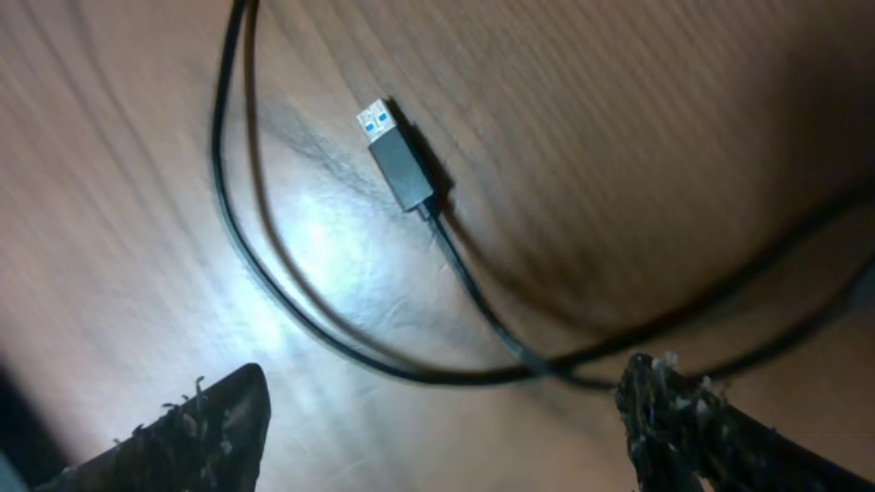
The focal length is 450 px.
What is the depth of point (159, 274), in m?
0.183
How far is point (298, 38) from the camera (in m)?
0.161
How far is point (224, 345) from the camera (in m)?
0.181
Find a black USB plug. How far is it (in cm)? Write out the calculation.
Location: (399, 159)
Opposite edges: (369, 106), (430, 215)
Apparent span = sqrt((430 - 369)**2 + (215 - 106)**2) = 125 px
Physical span ~ 4.4 cm
Depth = focal length * physical span / apparent span = 450 * 4.4 / 125 = 15.8 cm
